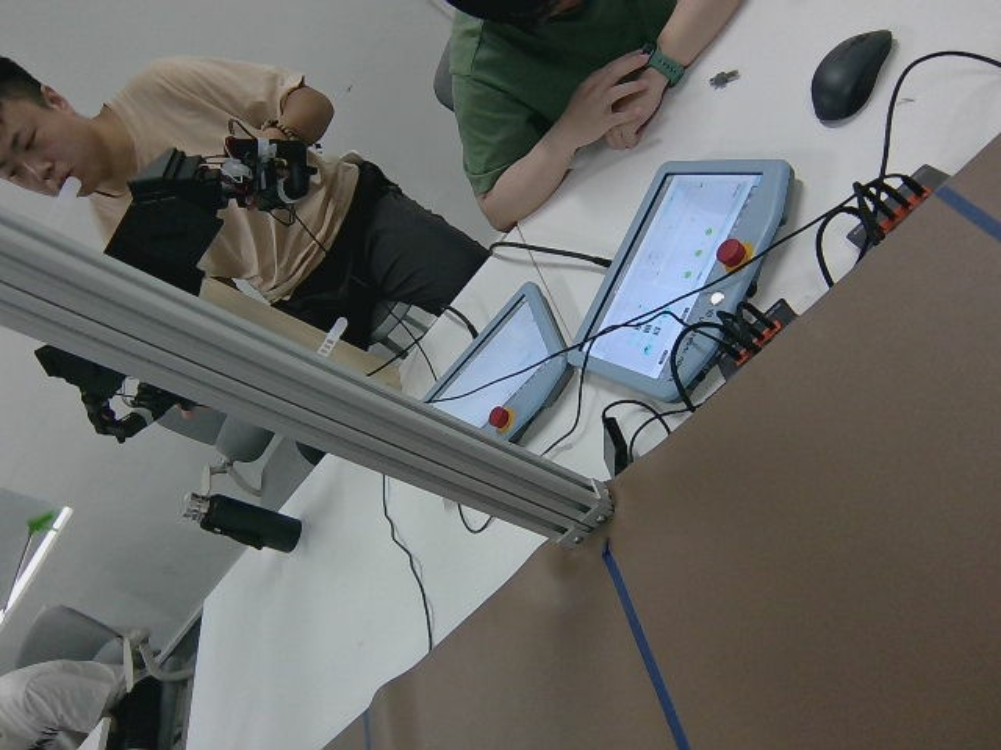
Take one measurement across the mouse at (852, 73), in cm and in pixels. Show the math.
Real size ~ 6.1 cm
Endpoints: (823, 59), (873, 84)
Size in the image = sqrt((873 - 823)**2 + (84 - 59)**2) = 56 px
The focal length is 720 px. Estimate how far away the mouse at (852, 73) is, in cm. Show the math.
Depth = focal length * real size / size in the image = 720 * 6.1 / 56 = 78.4 cm
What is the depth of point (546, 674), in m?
0.662
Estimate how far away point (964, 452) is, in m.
0.464
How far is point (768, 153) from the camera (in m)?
0.858
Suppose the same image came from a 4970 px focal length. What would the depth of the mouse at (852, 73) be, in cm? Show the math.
Depth = focal length * real size / size in the image = 4970 * 6.1 / 56 = 541.4 cm
